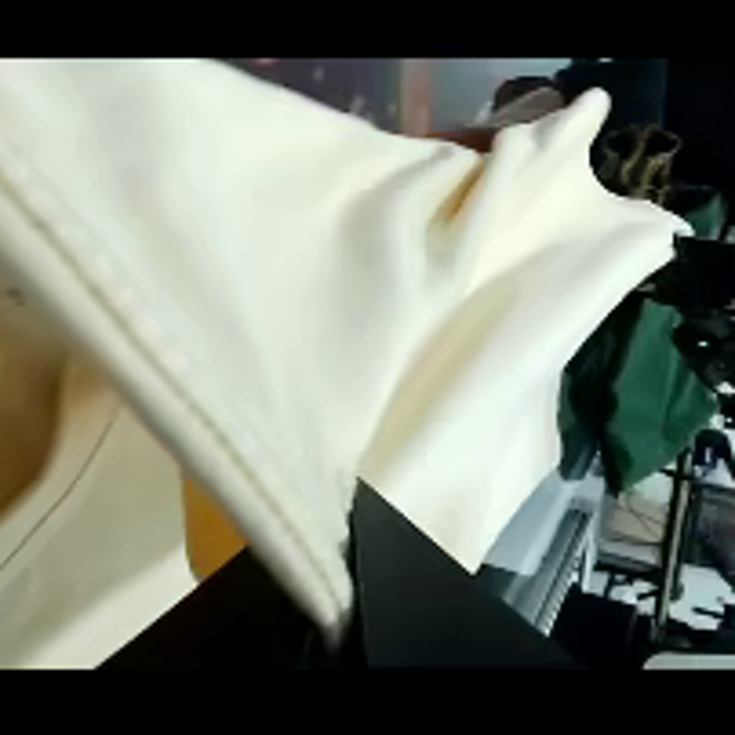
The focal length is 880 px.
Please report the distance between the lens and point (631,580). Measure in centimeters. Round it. Approximately 260 centimeters
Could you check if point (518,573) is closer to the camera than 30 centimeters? Nope
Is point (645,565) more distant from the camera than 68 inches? Yep
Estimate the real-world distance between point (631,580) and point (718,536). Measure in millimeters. Approximately 319 millimeters
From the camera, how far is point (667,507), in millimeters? Approximately 2703 millimeters
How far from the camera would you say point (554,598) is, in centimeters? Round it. Approximately 88 centimeters
